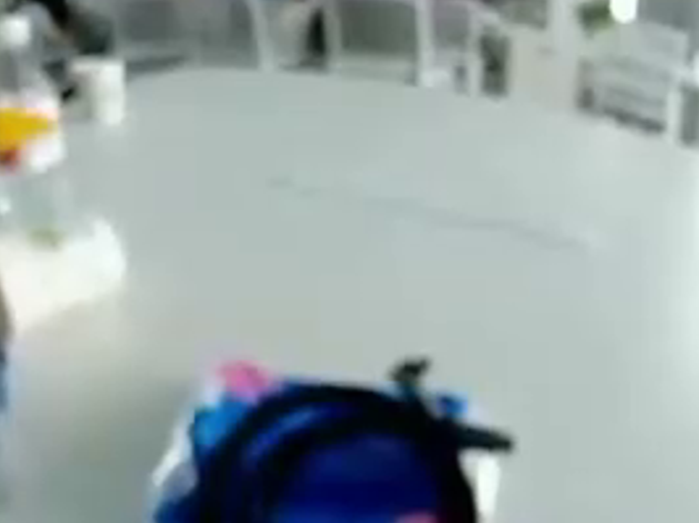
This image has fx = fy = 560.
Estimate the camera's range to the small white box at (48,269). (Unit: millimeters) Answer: 268 millimeters
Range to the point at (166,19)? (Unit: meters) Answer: 2.47 meters
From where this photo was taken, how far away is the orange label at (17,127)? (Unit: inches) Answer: 13 inches
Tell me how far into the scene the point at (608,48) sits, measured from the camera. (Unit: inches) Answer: 105 inches
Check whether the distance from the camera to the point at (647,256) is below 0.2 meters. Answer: no
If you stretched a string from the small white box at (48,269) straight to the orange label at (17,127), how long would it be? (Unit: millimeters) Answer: 140 millimeters
